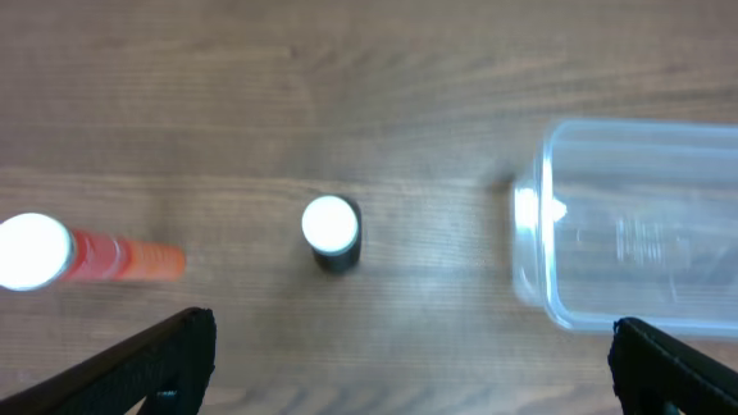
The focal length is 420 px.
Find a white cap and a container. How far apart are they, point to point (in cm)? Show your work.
White cap: pixel (35, 237), depth ≈ 19.4 cm
Container: pixel (668, 209), depth ≈ 36.2 cm
Gap in the image plane ≈ 40.2 cm
Depth gap = 36.2 - 19.4 = 16.8 cm
Distance = √(gap in the image plane² + depth gap²) = √(40.2² + 16.8²) = 43.6 cm
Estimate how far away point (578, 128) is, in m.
0.265
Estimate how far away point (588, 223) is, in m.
0.354
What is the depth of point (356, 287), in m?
0.329
